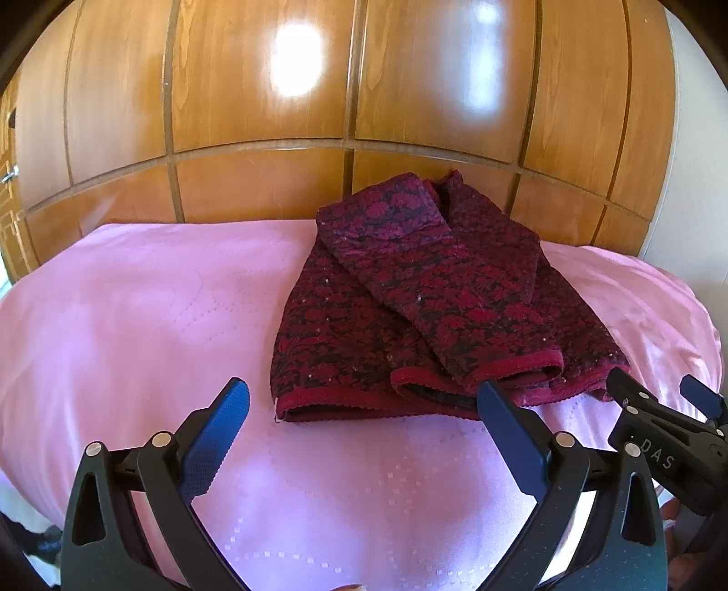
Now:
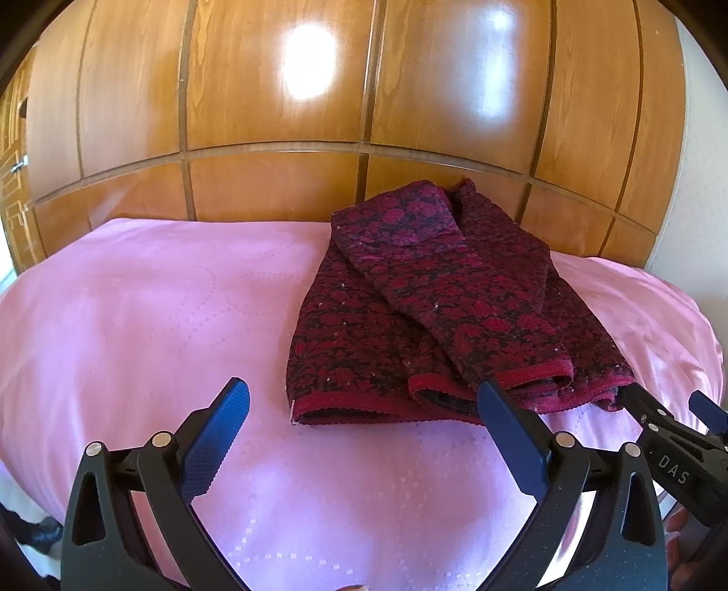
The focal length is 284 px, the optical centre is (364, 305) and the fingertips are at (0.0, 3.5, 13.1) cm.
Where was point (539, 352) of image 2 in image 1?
[527, 342]
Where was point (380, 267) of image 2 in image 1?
[365, 262]
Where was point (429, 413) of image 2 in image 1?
[415, 407]
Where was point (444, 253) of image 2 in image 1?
[430, 245]
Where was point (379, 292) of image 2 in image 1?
[363, 286]
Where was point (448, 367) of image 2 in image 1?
[432, 360]
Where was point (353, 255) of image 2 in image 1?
[338, 251]
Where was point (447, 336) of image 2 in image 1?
[430, 328]
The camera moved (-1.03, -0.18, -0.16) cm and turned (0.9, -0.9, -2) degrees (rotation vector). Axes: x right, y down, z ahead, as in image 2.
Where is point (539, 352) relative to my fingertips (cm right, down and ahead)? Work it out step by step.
In image 1: (527, 342)
Lens distortion: too large to triangulate
Depth by eye ≈ 17.7 cm
Right of the camera ≈ 12.8 cm
Down from the camera ≈ 3.4 cm
From the fingertips = (right, down, depth) − fingertips = (12.8, 3.4, 17.7) − (0.0, 3.5, 13.1) = (12.8, -0.1, 4.6) cm
Would the fingertips close on that exact spot? no
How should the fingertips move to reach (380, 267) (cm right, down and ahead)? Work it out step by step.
In image 1: (365, 262)
Lens distortion: small
Without the rotation = (365, 262) rotated by (-0.9, 0.9, 2) degrees = (371, 267)
Parallax in x = 371 − 380 = -9 px, too small to triangulate
Depth by eye ≈ 32.1 cm
Right of the camera = (x − centre x) × depth ÷ focal length = (380 − 364) × 32.1 ÷ 284 = 1.8 cm
Down from the camera = (y − centre y) × depth ÷ focal length = (267 − 305) × 32.1 ÷ 284 = -4.3 cm
From the fingertips = (right, down, depth) − fingertips = (1.8, -4.3, 32.1) − (0.0, 3.5, 13.1) = (1.8, -7.8, 19.0) cm
Would the fingertips close on that exact spot? no
